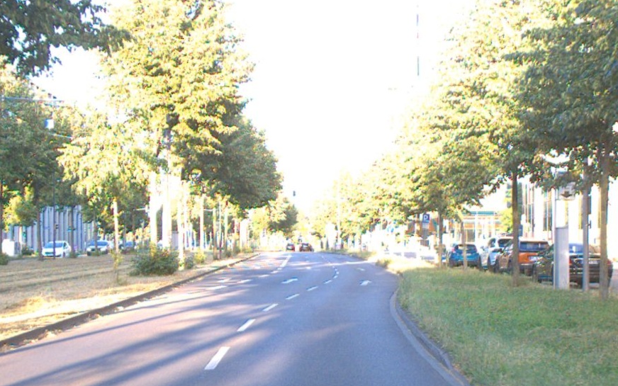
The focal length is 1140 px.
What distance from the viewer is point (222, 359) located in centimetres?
1501

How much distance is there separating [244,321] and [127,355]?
6817mm

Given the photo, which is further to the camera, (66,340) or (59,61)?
(66,340)

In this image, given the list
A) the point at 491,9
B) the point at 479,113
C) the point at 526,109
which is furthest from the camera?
the point at 491,9

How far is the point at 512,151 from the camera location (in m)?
31.4

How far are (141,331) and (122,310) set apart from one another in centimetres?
604

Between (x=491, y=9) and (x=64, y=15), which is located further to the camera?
(x=491, y=9)

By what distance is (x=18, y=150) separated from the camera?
206ft

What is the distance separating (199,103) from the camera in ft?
134

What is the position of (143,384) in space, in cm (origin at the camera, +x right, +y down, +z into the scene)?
(-179, 199, 1240)

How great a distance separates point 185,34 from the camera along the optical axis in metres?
41.6

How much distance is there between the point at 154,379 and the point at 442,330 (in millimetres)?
5730

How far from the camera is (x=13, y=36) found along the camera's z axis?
15824 millimetres

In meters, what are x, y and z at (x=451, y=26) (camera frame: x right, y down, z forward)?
(4.19, -4.65, 33.72)

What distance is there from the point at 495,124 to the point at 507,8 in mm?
3326

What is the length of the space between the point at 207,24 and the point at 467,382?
30812mm

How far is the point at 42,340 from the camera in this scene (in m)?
17.6

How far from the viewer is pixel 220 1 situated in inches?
1773

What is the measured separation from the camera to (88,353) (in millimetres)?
15671

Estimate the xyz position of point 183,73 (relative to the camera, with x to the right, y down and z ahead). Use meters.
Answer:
(-4.48, -4.10, 41.50)

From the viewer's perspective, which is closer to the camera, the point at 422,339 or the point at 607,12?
the point at 607,12

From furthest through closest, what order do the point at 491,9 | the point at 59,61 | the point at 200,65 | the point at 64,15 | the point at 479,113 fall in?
the point at 200,65
the point at 491,9
the point at 479,113
the point at 59,61
the point at 64,15

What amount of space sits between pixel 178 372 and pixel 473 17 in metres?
20.8
